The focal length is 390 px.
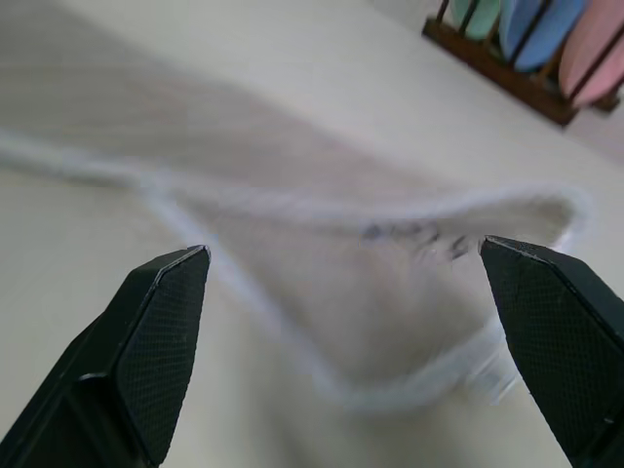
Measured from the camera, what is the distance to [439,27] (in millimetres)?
444

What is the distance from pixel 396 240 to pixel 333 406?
0.317ft

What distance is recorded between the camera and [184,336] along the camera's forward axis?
0.273 ft

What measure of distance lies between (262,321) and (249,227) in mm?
53

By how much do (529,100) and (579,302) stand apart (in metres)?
0.391

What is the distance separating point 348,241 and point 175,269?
128mm

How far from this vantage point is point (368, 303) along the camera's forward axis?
0.173m

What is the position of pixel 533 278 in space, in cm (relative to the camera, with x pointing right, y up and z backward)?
(4.8, -0.9, -8.0)

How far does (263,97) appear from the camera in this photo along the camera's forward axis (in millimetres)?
287

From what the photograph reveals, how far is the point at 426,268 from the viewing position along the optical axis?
0.195 m

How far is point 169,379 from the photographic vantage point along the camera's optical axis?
0.242 feet

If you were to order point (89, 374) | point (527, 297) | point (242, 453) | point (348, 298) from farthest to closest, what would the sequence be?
point (348, 298) > point (242, 453) > point (527, 297) > point (89, 374)

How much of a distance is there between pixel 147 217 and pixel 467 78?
0.376 metres

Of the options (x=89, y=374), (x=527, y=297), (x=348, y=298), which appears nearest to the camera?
(x=89, y=374)

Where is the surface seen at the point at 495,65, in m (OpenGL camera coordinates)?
(0.199, 0.177, -0.402)

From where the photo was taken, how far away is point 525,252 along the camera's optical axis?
8.5 cm

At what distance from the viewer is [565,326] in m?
0.070

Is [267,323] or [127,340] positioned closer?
[127,340]

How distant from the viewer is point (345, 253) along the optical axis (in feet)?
0.634

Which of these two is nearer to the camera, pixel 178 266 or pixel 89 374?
pixel 89 374

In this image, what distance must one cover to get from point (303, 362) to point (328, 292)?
1.41 inches

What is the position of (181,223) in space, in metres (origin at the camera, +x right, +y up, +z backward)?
(-0.061, 0.005, -0.186)

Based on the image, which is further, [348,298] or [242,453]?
[348,298]
